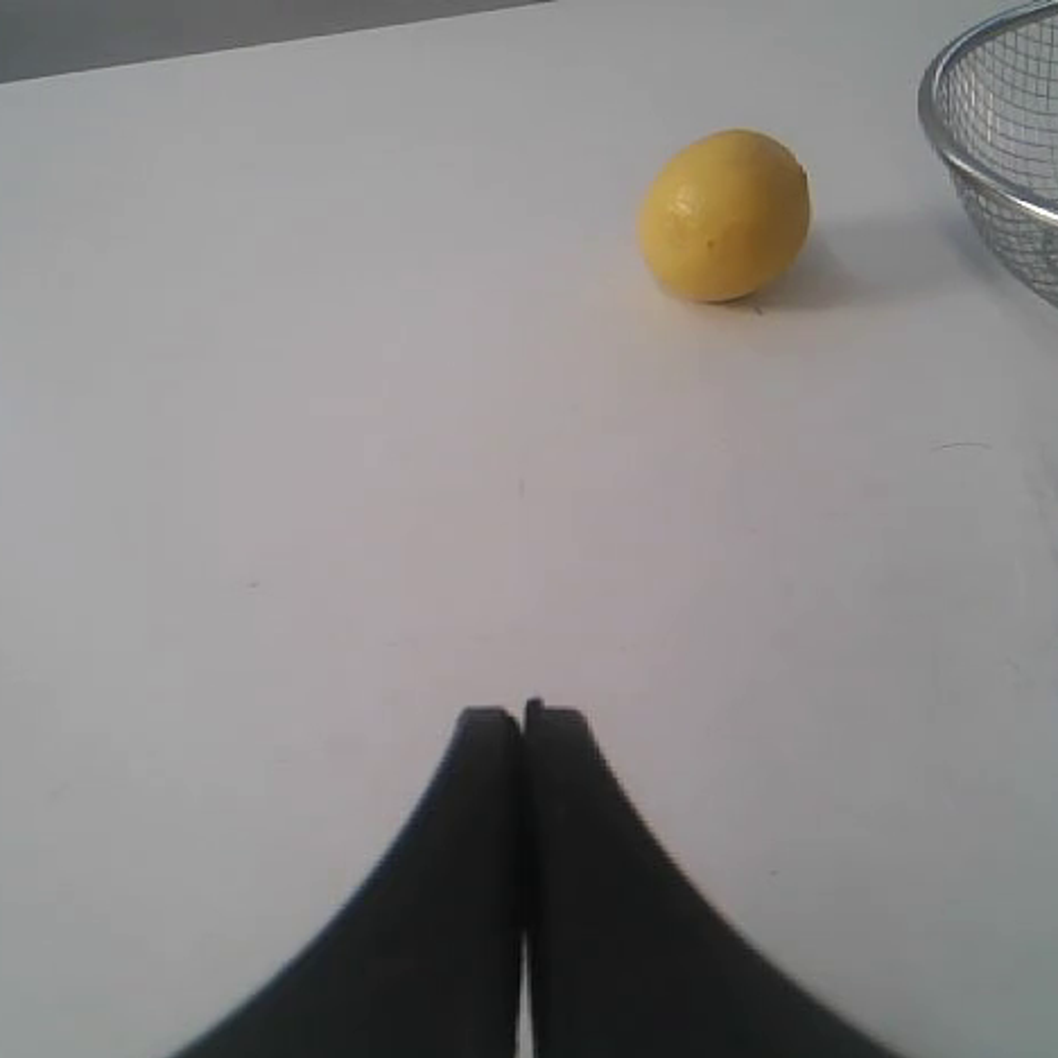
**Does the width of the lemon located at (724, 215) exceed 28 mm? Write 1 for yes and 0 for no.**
1

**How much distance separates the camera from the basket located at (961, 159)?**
364 mm

